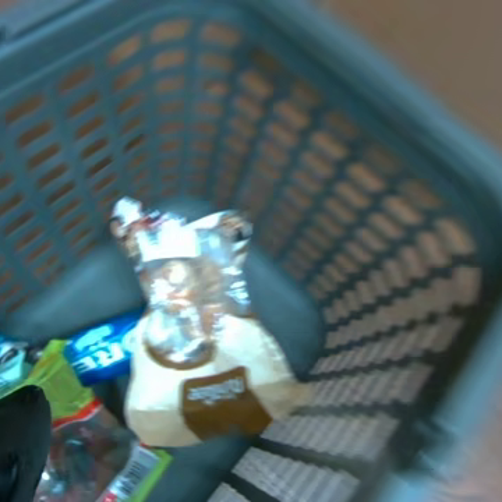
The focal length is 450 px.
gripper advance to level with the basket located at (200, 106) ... 30.6 cm
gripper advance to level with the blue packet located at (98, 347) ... 23.3 cm
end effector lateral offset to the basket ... 6.0 cm to the left
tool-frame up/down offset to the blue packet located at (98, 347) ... 16.7 cm down
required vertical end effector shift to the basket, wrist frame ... 1.7 cm up
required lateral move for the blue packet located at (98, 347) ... left
